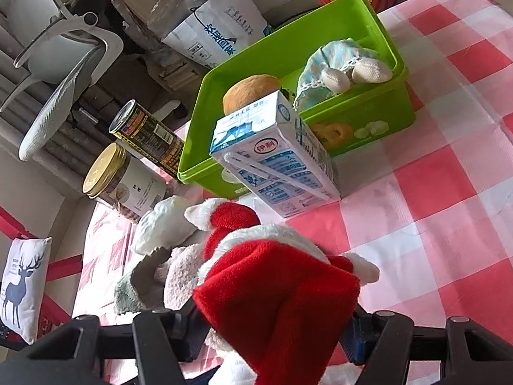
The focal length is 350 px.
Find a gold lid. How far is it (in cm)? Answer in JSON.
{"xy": [111, 158], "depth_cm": 41.0}
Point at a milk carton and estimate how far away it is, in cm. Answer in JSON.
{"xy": [263, 143], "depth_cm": 24.7}
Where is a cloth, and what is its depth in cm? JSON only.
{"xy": [494, 212], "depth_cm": 20.6}
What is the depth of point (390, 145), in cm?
29.2
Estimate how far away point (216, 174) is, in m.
0.350
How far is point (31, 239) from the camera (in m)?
0.966
